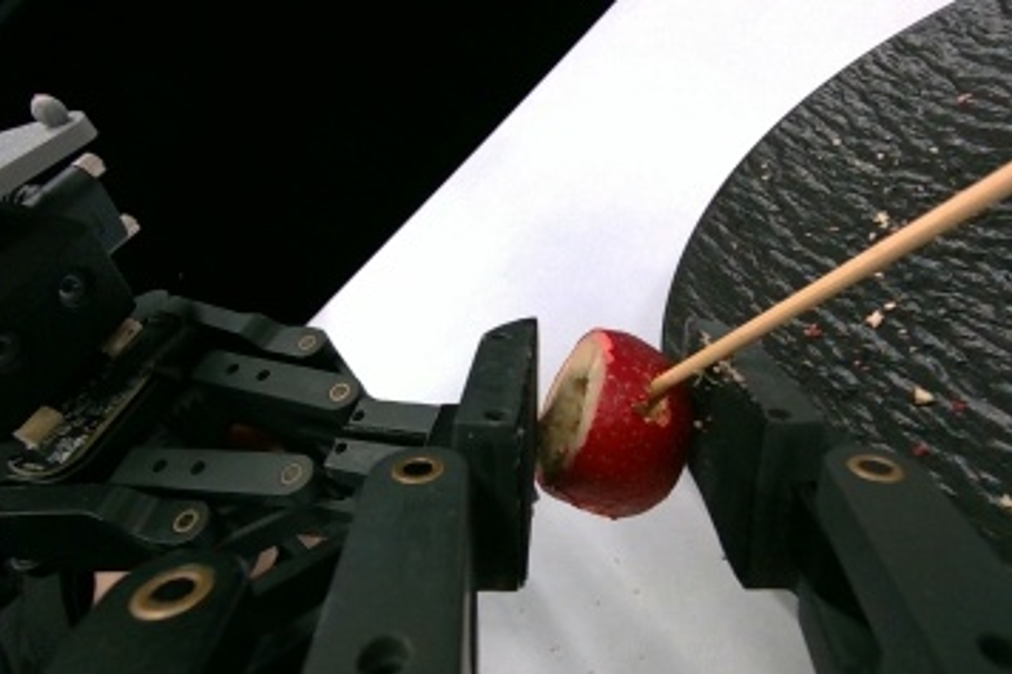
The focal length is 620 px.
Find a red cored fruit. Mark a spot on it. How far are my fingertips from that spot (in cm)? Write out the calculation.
Where the fingertips would meet: pixel (616, 376), depth ≈ 11.2 cm
Red cored fruit: pixel (612, 442), depth ≈ 8.6 cm
Ahead = object depth − fingertip depth = 8.6 − 11.2 = -2.6 cm
Right of the fingertips ≈ -0.3 cm
Down from the fingertips ≈ 0.8 cm
Straight-line distance = √(ahead² + right² + down²) = √((-2.6)² + (-0.3)² + 0.8²) = 2.7 cm
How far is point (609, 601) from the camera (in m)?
0.18
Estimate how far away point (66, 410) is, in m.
0.14
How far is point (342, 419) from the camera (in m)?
0.14
